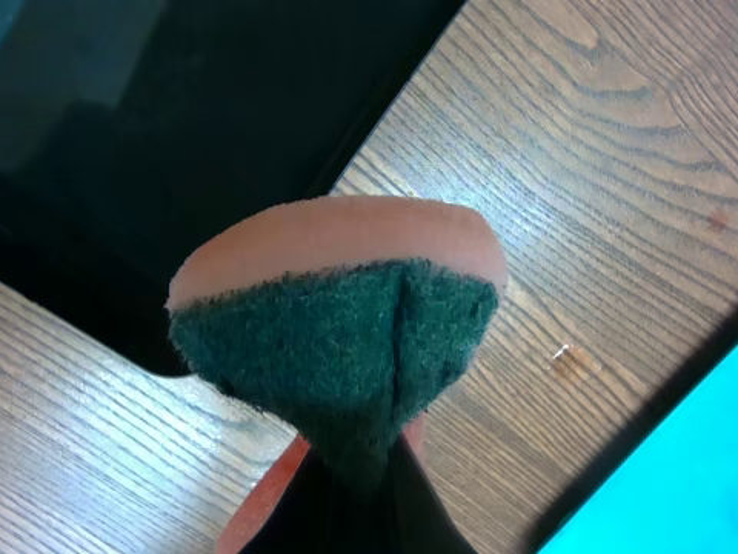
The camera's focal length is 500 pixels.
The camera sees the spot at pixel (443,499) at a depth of 12.3 inches.
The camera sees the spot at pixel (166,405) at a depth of 11.1 inches.
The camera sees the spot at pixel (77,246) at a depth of 10.1 inches.
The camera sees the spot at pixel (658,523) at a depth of 12.8 inches.
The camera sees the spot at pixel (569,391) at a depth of 11.9 inches.
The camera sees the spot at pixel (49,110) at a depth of 9.5 inches.
